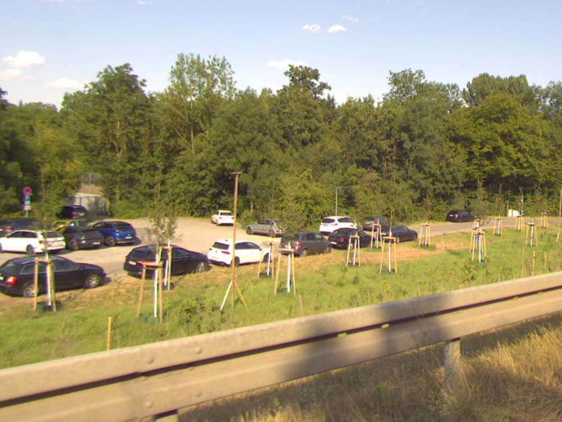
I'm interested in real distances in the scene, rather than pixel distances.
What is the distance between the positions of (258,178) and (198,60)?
1675cm

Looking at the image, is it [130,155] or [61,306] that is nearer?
[61,306]

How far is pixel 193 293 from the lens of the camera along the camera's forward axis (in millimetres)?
26612

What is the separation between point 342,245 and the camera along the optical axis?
41925mm

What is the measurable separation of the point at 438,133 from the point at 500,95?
10.3 meters

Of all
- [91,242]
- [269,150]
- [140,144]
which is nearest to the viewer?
[91,242]

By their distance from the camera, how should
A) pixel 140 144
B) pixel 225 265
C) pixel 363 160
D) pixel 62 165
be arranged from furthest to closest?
pixel 140 144 > pixel 363 160 > pixel 62 165 > pixel 225 265

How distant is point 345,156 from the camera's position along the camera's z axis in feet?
213

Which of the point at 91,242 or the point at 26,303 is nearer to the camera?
the point at 26,303

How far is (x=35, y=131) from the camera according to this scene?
2152 inches

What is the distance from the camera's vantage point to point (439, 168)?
66247 millimetres

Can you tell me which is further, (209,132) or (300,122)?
(300,122)

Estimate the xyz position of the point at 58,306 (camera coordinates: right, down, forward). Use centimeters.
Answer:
(-817, 338, 2321)

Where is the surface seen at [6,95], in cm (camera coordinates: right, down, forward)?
(-2458, -1020, 5625)

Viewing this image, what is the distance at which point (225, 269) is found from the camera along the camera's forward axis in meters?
32.9

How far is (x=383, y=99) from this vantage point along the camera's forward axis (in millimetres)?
70031

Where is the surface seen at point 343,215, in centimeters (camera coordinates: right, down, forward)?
(560, 37, 5047)

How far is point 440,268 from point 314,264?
855 cm

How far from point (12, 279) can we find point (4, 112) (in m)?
26.6

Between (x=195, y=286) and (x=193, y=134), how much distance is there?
42364 millimetres

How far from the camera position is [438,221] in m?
65.6

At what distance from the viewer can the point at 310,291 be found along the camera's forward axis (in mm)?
22555

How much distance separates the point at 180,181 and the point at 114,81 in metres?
12.3
